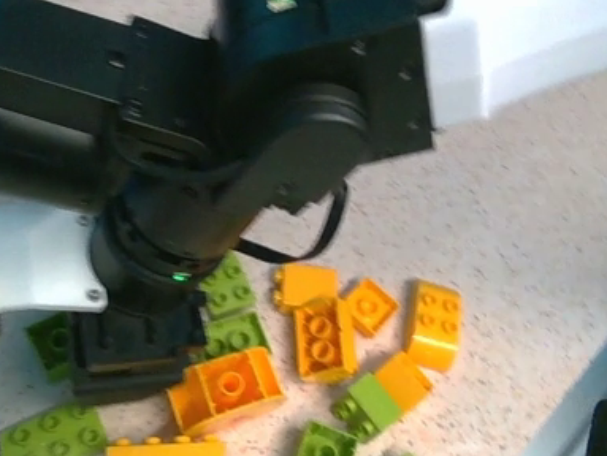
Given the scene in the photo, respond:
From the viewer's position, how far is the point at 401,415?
14.60 inches

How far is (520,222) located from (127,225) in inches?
14.66

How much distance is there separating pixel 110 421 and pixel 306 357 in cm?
12.4

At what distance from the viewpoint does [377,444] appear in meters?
0.389

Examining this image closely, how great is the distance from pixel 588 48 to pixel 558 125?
1.488 ft

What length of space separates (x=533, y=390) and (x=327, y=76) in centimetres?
34.6

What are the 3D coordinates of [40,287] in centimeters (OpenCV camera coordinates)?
(-11.4, 2.6, 26.3)

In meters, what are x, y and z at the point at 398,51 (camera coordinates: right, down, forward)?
(0.025, -0.048, 0.165)

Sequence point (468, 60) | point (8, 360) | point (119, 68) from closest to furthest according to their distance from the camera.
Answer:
point (468, 60) < point (119, 68) < point (8, 360)

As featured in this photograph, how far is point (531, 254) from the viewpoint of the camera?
19.87 inches

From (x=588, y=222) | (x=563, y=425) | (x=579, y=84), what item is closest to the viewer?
(x=563, y=425)

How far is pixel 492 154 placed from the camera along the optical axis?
0.557m

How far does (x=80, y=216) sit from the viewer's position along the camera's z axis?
0.283 metres

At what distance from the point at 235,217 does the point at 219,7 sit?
0.240 ft

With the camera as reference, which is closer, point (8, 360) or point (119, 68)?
point (119, 68)

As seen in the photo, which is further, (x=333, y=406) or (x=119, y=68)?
(x=333, y=406)

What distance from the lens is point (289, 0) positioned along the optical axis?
0.172m

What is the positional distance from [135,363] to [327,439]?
13.9 cm

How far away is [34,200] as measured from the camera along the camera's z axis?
0.213m

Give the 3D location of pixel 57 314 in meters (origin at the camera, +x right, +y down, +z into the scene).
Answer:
(-0.144, 0.051, 0.359)

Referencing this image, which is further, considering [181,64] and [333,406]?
[333,406]

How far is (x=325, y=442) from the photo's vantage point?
0.368 metres

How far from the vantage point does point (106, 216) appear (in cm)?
25.5
